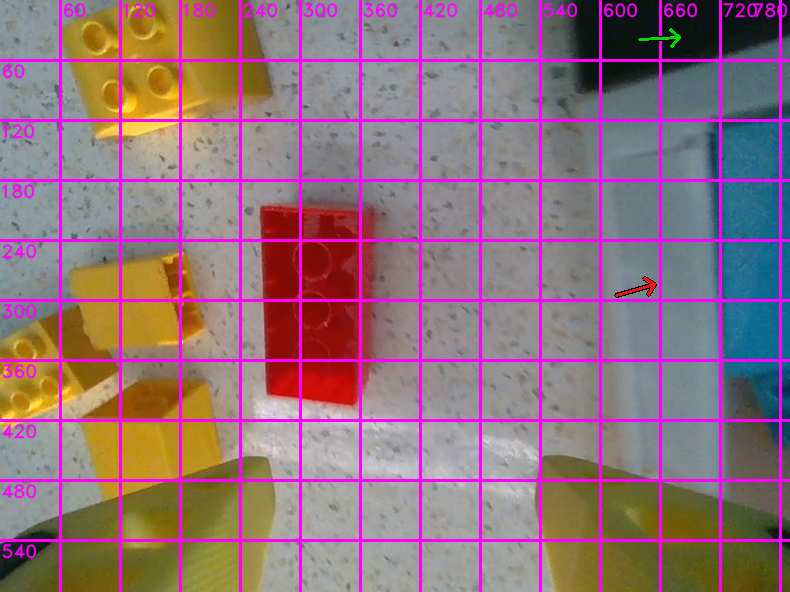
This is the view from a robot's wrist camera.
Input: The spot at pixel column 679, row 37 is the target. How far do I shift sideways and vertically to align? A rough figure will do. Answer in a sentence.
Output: Translate 6 cm right and 8 cm up.
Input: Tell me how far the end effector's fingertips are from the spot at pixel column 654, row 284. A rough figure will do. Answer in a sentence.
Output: That's about 7 cm.
